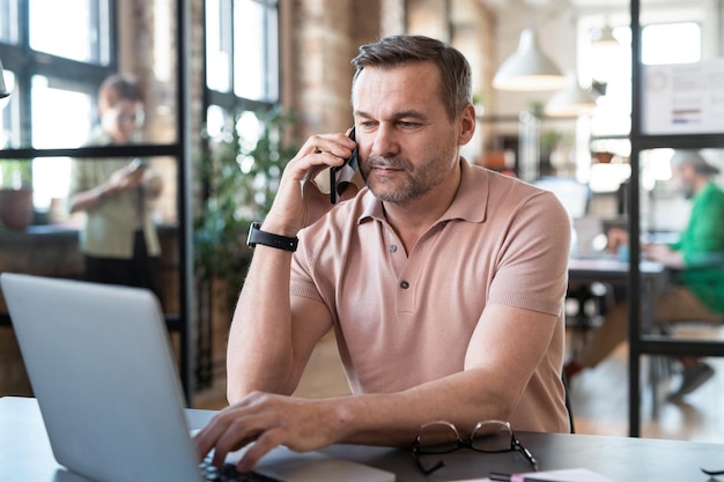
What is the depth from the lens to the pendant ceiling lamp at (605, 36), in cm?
707.4
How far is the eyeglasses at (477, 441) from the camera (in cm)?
141.4
